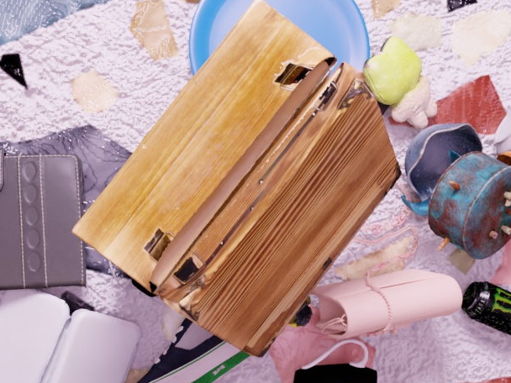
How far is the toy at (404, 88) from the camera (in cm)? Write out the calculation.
Opposite edges: (381, 47), (427, 125)
Real size ≈ 11.3 cm
Size in the image = √((427 - 381)² + (125 - 47)²) = 91 px
Focal length ≈ 770 px
Depth = focal length · real size / size in the image = 770 · 11.3 / 91 = 95.6 cm
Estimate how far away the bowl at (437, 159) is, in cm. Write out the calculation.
Opposite edges: (408, 181), (471, 125)
Real size ≈ 10.6 cm
Size in the image = √((471 - 408)² + (181 - 125)²) = 84 px
Depth = focal length · real size / size in the image = 770 · 10.6 / 84 = 97.2 cm
